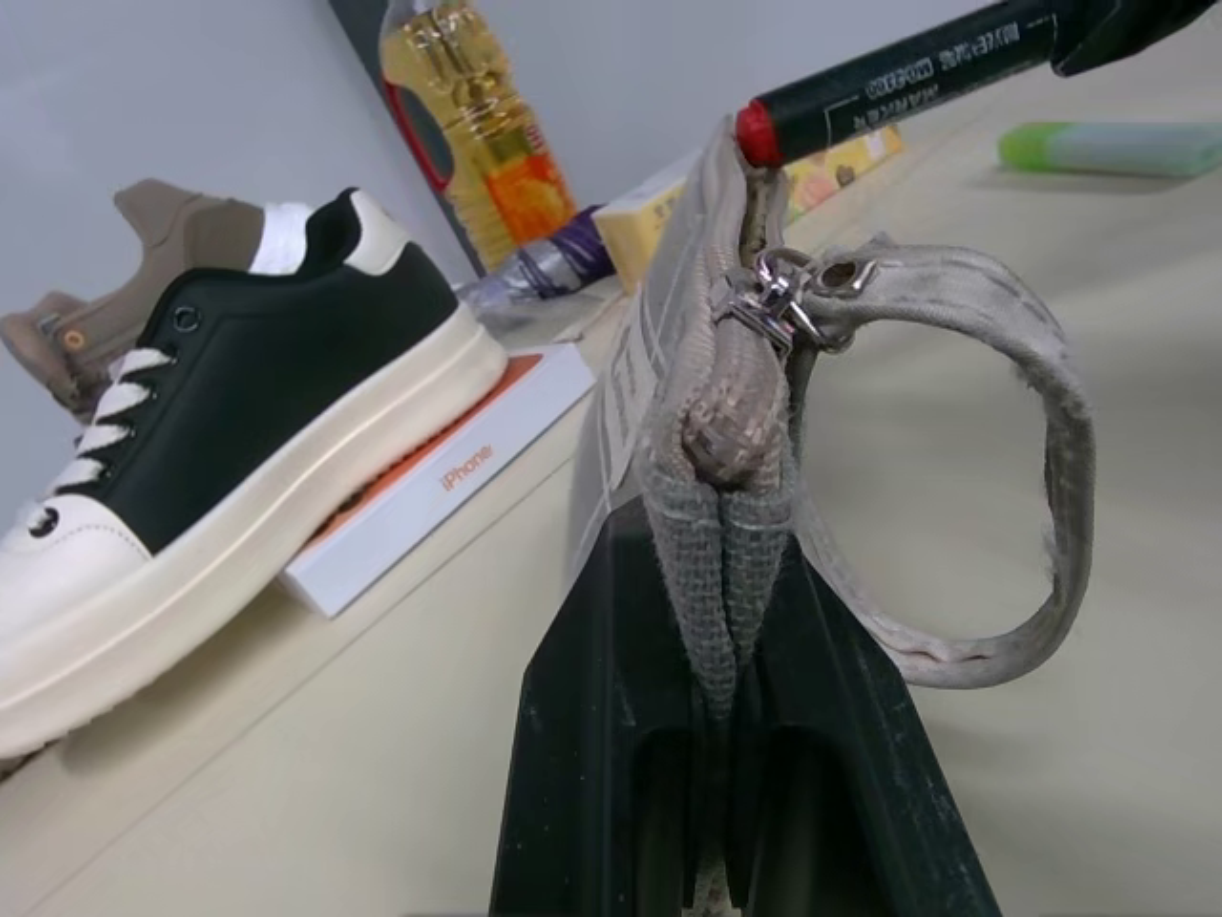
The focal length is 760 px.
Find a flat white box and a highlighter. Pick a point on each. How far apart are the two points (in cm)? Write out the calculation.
Flat white box: at (430, 469), depth ≈ 33.5 cm
Highlighter: at (1117, 146), depth ≈ 32.6 cm
Offset across the image ≈ 33.4 cm
Depth offset = 33.5 - 32.6 = 0.9 cm
Distance = √(offset across the image² + depth offset²) = √(33.4² + 0.9²) = 33.4 cm
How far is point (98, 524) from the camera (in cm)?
26.4
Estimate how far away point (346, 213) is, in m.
0.34
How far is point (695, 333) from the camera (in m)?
0.07
